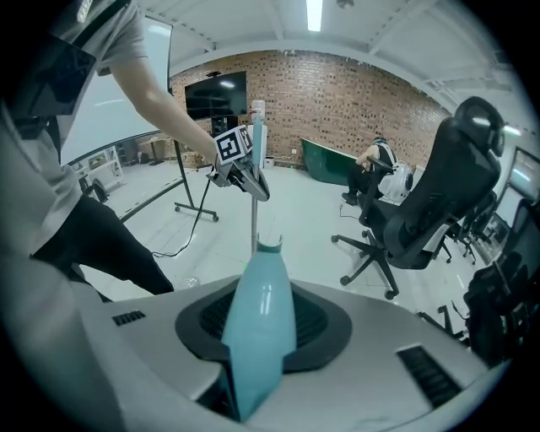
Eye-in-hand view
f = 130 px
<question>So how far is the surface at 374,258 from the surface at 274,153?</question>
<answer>8.4 ft.</answer>
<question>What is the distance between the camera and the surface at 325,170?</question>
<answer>6.6 ft.</answer>
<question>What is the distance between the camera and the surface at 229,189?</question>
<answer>5.7 ft.</answer>
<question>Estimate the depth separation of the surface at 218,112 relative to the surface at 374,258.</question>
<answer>3.4 ft.</answer>
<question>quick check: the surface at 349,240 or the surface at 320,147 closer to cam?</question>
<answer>The surface at 349,240.</answer>
